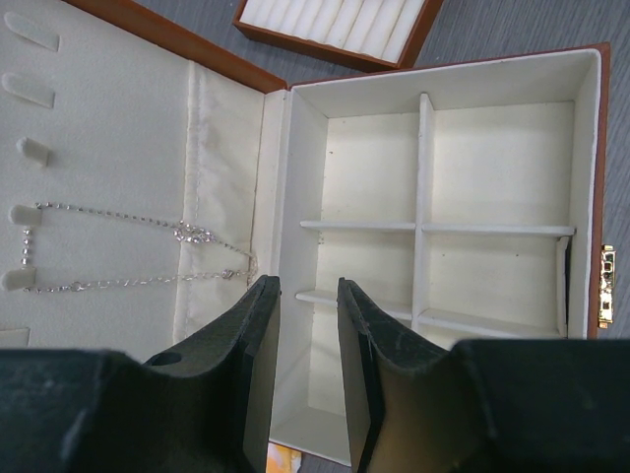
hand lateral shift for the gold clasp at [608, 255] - Right: 14 centimetres
